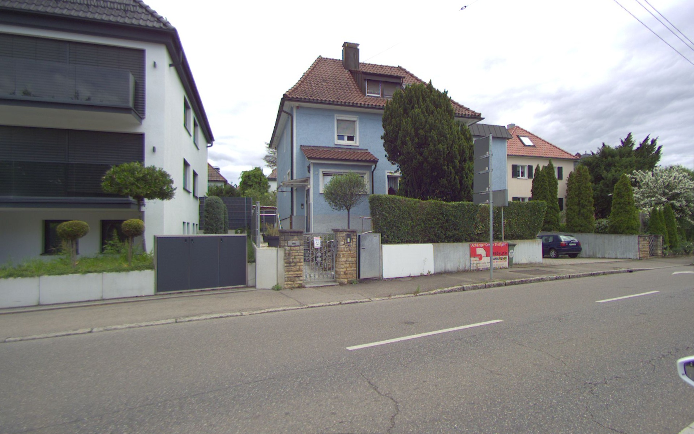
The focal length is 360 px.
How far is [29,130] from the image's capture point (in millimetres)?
10723

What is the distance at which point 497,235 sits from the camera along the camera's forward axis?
14522 millimetres

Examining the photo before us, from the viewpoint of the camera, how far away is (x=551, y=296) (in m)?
7.55

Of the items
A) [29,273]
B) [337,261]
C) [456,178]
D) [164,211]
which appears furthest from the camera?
[456,178]

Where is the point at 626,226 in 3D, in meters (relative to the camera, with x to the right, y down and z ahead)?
(15.31, 0.35, 19.66)

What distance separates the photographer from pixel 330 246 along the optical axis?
9753 millimetres

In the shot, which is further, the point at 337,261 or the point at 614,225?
the point at 614,225

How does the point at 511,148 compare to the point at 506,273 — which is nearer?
the point at 506,273

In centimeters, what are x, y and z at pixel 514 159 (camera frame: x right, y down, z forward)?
(1534, -537, 3320)

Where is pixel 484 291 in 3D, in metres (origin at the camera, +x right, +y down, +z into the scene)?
(3.24, 1.65, 8.55)

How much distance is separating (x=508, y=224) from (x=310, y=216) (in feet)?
28.1

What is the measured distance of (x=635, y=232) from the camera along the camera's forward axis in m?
19.0

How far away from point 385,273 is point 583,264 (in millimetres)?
8552

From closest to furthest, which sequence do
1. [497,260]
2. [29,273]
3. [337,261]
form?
1. [29,273]
2. [337,261]
3. [497,260]

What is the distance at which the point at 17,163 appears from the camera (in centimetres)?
1062

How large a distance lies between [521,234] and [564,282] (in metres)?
5.64

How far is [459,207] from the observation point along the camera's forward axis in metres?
11.9

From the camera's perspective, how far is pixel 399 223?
10845 millimetres

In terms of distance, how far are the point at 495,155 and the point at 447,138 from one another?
42.9ft

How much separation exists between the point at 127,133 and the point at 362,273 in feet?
28.5

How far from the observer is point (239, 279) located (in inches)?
343

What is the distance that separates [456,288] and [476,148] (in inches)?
181

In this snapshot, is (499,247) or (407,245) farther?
(499,247)
